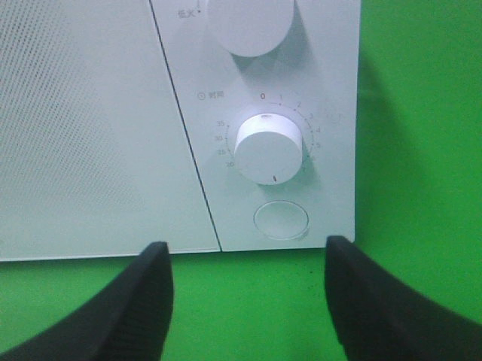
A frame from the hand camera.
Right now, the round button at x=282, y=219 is 12.8 centimeters from the gripper tips.
